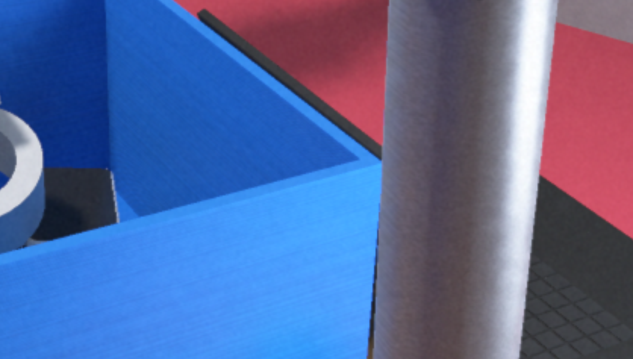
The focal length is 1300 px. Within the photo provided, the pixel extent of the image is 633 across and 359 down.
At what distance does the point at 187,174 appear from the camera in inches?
39.92

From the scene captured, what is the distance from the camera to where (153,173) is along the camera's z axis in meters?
1.072

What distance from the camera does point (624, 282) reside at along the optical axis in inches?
41.67

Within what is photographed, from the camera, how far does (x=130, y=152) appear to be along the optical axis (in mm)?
1106

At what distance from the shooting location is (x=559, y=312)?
101.5 centimetres

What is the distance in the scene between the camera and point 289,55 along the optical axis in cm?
144.2

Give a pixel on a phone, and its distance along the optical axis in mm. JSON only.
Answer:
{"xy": [76, 203], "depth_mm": 1006}
